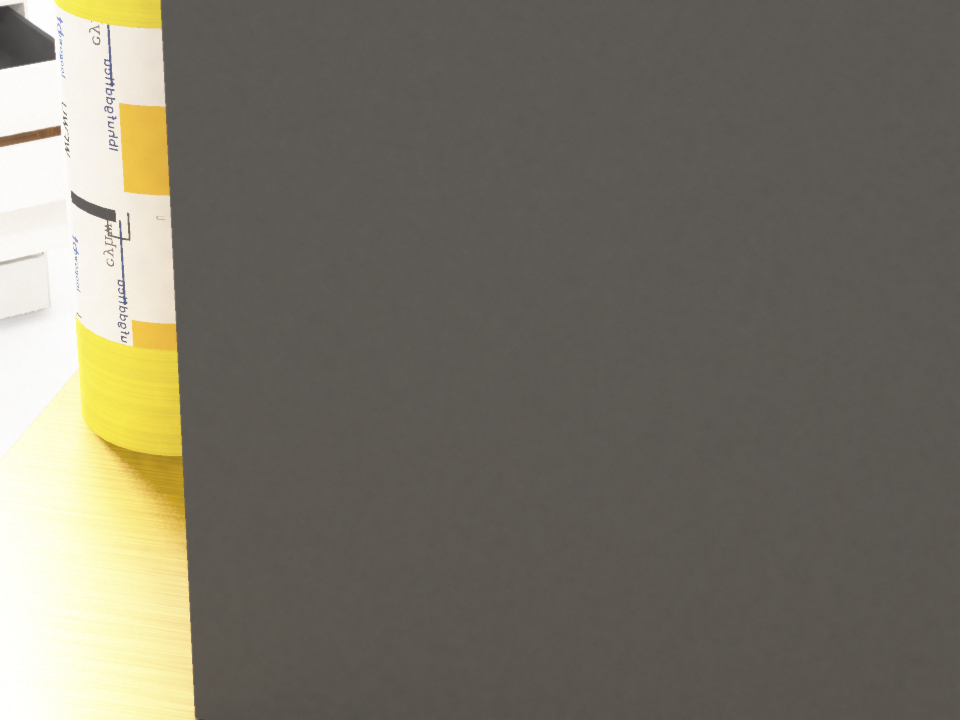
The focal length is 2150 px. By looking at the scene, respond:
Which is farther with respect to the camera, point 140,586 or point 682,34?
point 140,586

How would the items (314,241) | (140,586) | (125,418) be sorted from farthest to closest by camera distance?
(125,418), (140,586), (314,241)

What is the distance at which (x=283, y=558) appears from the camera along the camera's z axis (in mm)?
565

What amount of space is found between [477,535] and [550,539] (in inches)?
0.75

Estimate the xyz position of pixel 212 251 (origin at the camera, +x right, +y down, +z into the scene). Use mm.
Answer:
(-66, -27, 529)

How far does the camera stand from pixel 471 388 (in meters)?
0.530

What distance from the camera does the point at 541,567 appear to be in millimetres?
548

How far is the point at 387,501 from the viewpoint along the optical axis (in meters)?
0.550

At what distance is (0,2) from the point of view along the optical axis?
263.4 cm

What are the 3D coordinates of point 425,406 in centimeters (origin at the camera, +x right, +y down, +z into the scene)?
(-1.4, 1.2, 53.5)

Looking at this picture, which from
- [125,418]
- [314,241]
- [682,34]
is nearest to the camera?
[682,34]

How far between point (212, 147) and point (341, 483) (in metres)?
0.094

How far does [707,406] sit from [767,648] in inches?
2.74

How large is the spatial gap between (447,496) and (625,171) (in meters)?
0.102

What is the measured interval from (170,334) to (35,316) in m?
2.169

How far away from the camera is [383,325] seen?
0.527m

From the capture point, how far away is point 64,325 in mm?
2797

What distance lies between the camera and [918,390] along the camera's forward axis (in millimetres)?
503

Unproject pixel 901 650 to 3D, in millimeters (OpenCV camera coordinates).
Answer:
(105, 72, 536)

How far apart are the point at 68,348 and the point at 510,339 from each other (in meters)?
2.280

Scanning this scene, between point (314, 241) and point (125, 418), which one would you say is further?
point (125, 418)

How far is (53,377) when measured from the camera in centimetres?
266.7
